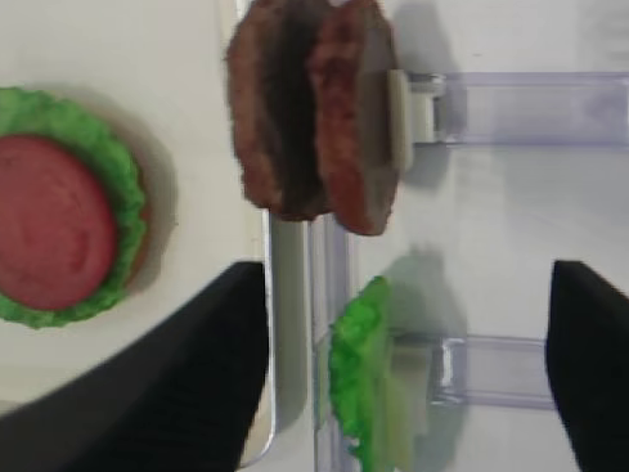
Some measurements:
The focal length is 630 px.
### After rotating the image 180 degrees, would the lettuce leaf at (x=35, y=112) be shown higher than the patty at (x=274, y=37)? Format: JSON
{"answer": "yes"}

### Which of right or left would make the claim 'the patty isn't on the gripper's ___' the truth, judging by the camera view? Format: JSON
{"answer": "right"}

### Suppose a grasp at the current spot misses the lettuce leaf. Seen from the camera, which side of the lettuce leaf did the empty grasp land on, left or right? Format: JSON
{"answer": "right"}

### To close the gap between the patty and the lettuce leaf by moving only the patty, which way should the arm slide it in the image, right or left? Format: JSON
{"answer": "left"}

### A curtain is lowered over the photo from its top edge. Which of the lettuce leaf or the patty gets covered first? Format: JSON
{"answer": "the patty"}

